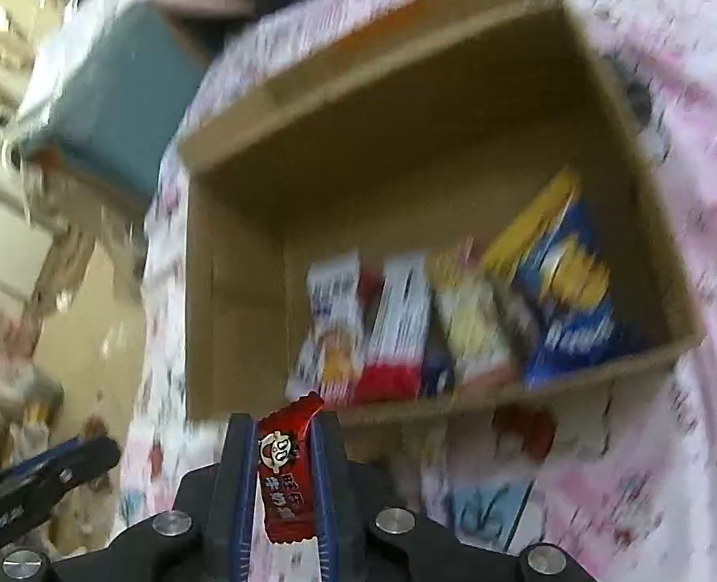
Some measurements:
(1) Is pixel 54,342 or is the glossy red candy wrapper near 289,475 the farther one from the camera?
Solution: pixel 54,342
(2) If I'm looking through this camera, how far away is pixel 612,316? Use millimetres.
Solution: about 238 millimetres
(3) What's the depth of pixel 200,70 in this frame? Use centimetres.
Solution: about 87.8 centimetres
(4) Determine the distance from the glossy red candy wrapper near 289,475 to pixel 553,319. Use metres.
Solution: about 0.181 metres
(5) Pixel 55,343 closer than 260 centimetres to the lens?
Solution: yes
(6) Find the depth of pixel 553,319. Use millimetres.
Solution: about 249 millimetres
